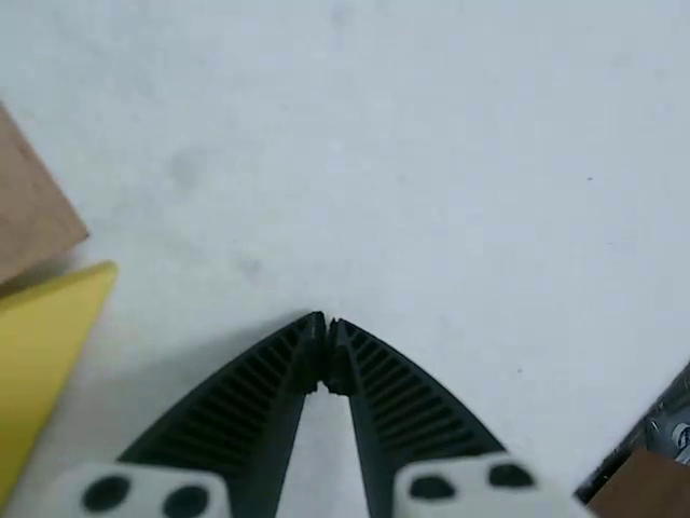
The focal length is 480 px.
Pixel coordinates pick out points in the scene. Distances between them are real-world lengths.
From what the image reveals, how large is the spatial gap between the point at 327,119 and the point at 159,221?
0.165ft

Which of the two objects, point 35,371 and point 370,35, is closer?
point 35,371

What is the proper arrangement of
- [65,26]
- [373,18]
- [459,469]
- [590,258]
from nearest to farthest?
[459,469] → [65,26] → [373,18] → [590,258]

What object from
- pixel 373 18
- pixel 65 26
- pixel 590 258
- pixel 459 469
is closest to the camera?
pixel 459 469

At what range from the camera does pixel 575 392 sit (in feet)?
0.604

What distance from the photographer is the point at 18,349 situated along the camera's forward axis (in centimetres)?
9.3

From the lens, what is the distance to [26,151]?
0.086 m

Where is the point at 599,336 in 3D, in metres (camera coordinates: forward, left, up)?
(0.188, -0.094, -0.030)

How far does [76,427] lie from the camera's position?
108 mm

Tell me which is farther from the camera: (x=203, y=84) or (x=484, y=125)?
(x=484, y=125)

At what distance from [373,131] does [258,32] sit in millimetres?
39

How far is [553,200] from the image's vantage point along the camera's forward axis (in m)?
0.171

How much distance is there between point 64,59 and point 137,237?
39 millimetres

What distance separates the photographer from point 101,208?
0.350 ft

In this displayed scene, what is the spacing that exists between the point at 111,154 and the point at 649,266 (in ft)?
0.651

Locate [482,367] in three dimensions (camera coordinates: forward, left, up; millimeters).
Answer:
(162, -43, -36)

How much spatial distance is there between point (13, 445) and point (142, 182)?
0.059 m

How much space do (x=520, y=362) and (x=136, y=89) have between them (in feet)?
0.469

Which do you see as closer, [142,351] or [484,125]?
[142,351]

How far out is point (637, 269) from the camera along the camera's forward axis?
0.644ft

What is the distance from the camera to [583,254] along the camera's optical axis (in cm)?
18.1

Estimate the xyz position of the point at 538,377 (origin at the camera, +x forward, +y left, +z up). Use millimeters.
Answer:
(174, -66, -42)

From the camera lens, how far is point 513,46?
157 millimetres
